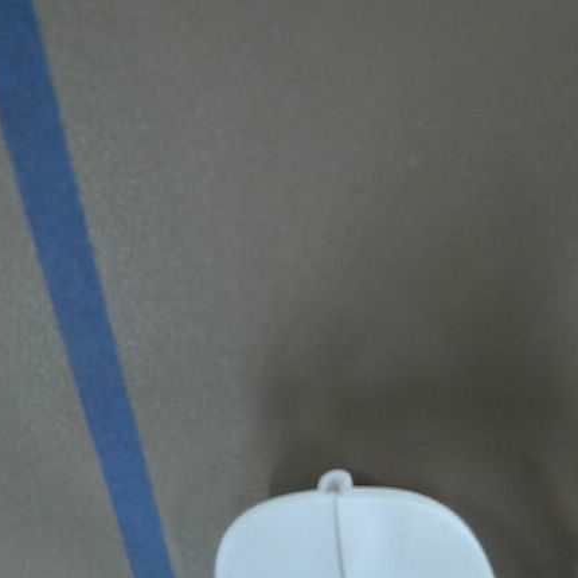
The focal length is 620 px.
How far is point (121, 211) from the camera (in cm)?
10.4
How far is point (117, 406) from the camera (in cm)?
12.6
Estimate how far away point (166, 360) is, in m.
0.119
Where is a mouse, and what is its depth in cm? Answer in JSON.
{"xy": [359, 570], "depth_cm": 12.1}
